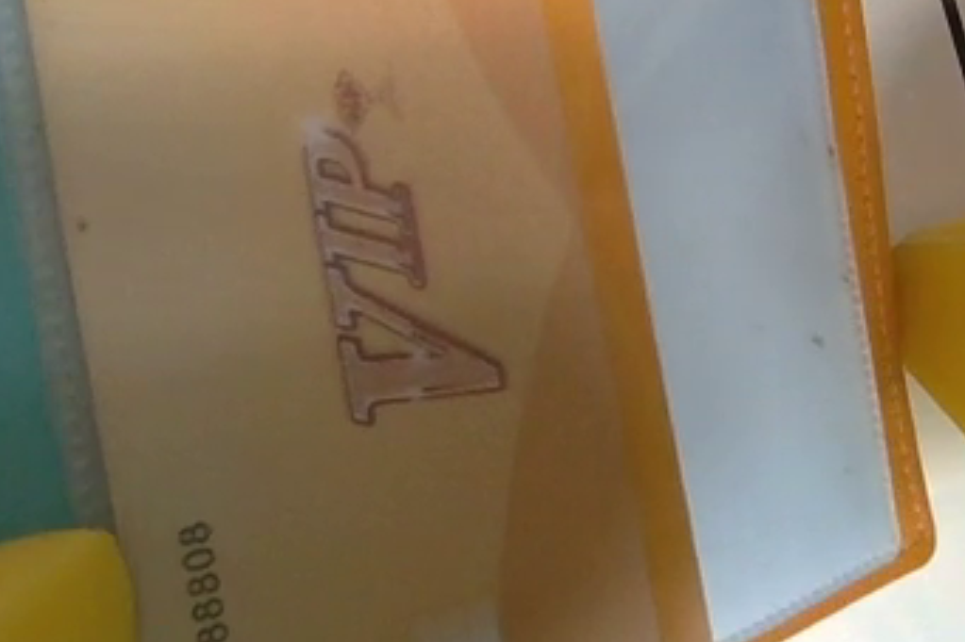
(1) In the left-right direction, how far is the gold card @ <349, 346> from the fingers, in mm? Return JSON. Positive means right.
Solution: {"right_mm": -24}
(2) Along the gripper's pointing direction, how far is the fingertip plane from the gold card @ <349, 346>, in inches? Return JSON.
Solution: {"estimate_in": 0.6}
